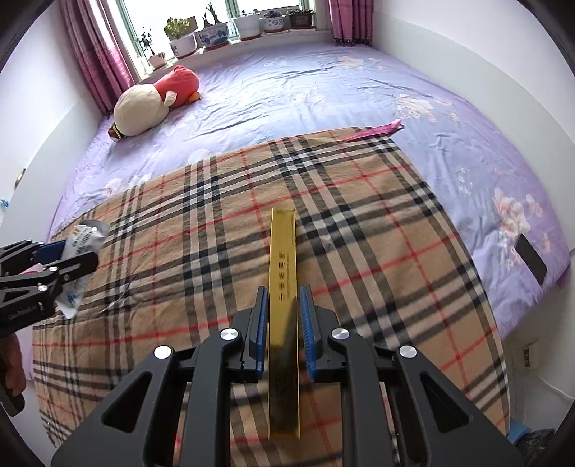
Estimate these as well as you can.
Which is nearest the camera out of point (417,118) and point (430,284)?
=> point (430,284)
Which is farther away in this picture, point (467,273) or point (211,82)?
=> point (211,82)
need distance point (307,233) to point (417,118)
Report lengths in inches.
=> 32.1 inches
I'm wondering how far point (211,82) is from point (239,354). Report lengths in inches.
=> 56.6 inches
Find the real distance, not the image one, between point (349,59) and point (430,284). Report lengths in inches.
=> 58.4 inches
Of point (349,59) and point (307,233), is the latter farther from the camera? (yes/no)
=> no
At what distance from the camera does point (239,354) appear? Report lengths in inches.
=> 2.7 inches
